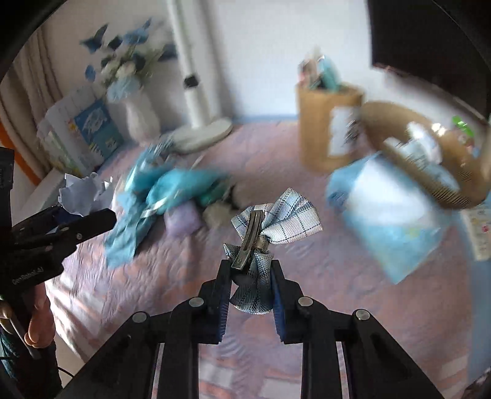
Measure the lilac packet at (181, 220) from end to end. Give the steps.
Physical span ≈ 3.8 cm
Opposite edges: (175, 207), (188, 235)
Span in the image = √((188 − 175)² + (235 − 207)²) = 31 px
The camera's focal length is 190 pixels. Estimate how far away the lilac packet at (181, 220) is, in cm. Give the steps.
Distance = focal length × physical span / span in the image = 190 × 3.8 / 31 = 23.3 cm
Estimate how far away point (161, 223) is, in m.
0.245
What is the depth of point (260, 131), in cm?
35.6
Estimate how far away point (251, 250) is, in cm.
12.5
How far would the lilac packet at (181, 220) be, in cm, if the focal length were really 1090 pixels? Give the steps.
Distance = focal length × physical span / span in the image = 1090 × 3.8 / 31 = 133.6 cm
